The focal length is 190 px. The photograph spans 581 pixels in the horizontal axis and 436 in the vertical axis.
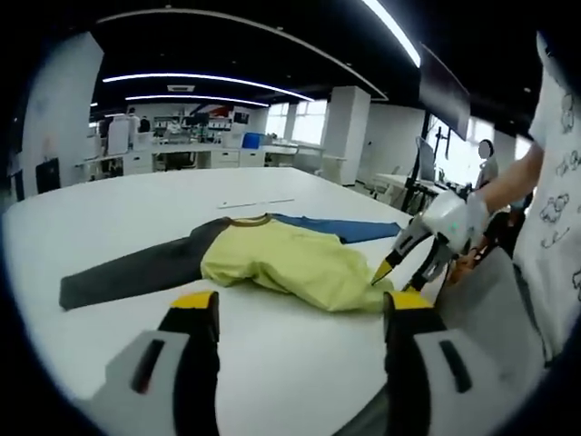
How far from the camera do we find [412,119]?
4.008 m

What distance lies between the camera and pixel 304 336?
0.707 feet

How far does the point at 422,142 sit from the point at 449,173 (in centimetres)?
408.3

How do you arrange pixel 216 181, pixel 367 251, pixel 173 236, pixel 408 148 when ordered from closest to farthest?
1. pixel 173 236
2. pixel 367 251
3. pixel 216 181
4. pixel 408 148

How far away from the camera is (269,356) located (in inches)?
7.05

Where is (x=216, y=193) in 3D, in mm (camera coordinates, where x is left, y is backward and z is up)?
(311, -672, 78)

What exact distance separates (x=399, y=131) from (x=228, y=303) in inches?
216.24

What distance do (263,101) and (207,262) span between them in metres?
7.110

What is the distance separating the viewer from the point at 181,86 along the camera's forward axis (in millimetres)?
4061

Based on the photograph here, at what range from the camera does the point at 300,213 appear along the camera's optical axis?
61.4 cm

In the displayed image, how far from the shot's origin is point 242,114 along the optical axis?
193.18 inches

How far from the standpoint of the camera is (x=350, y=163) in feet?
15.265

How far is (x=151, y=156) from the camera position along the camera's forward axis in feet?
5.467

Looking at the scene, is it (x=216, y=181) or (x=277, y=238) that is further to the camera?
(x=216, y=181)

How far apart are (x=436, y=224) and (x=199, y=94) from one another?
6.837 metres

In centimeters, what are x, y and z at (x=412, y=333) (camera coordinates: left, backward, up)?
(-5.0, -6.0, -5.3)

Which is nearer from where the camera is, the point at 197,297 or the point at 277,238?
the point at 197,297
